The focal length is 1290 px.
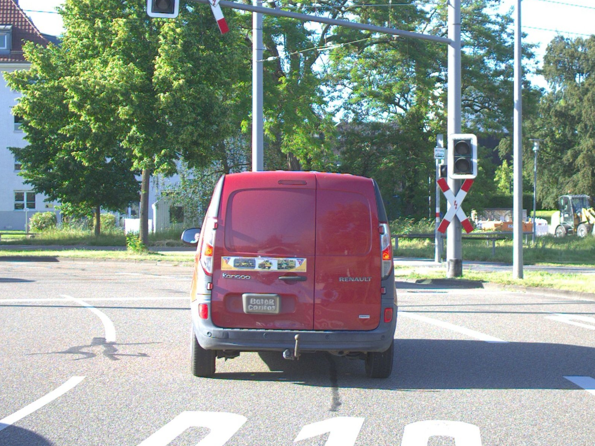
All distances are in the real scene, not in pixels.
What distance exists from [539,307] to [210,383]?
35.8ft

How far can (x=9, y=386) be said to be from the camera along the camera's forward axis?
10512mm

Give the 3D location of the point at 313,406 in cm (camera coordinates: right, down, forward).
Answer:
(12, 137, 971)

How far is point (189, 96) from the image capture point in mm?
39447

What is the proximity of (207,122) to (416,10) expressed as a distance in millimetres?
10051

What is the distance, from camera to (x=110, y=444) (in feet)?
26.4

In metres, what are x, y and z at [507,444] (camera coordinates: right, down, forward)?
(1.35, 1.41, 8.32)

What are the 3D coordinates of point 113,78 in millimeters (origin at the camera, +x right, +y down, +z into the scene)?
(-5543, -4344, 39117)

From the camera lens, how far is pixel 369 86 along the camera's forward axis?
55822mm

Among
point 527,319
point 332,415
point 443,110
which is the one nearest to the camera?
point 332,415

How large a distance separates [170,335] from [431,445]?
6.98 meters

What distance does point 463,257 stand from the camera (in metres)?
41.5

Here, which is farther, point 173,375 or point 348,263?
point 173,375

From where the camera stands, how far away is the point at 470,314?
61.8 ft

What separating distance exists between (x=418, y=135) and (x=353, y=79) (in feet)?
13.4

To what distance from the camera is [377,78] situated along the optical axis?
5537 centimetres

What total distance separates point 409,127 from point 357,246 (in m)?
49.4

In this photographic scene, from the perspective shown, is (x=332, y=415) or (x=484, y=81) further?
(x=484, y=81)

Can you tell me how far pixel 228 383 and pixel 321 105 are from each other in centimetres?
3558

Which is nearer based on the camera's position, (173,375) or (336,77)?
(173,375)

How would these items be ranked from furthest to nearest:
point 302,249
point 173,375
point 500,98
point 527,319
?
point 500,98 → point 527,319 → point 173,375 → point 302,249

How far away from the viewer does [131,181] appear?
55.4 meters

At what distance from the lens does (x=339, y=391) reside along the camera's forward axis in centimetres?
1055
